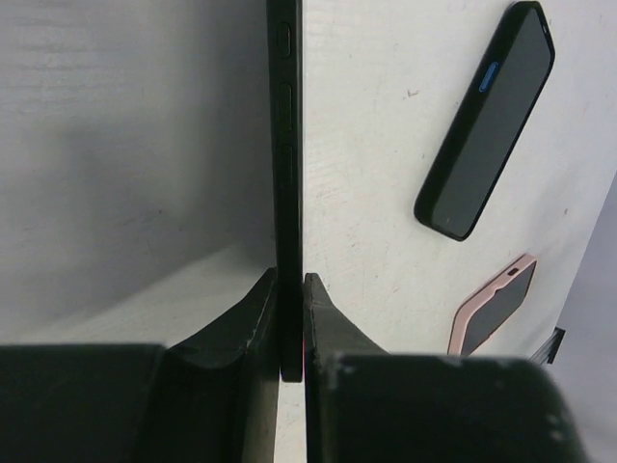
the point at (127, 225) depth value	13.4 centimeters
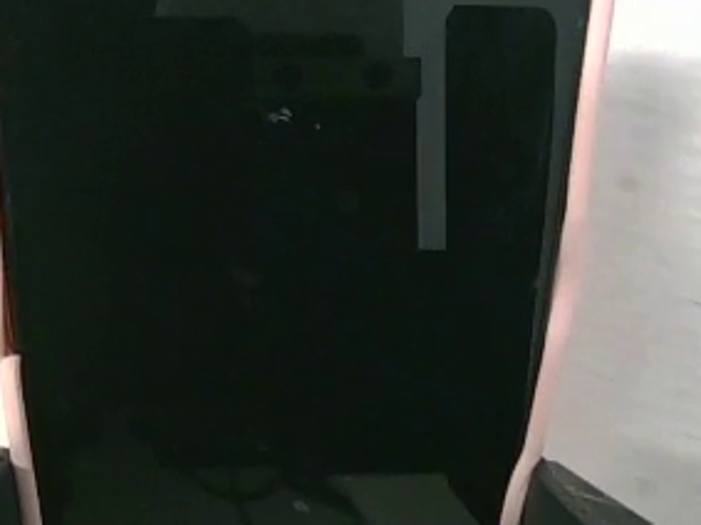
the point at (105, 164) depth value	11.9 centimeters
